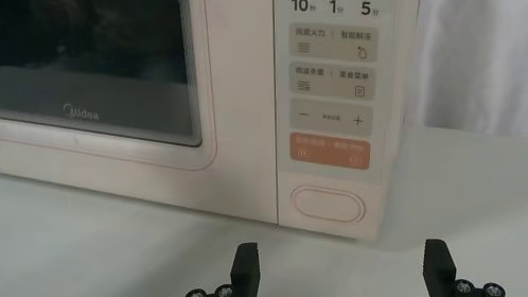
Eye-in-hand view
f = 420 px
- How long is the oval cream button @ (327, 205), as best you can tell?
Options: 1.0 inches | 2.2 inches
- 2.2 inches
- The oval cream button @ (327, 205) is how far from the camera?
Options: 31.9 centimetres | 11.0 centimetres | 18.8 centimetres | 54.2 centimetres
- 31.9 centimetres
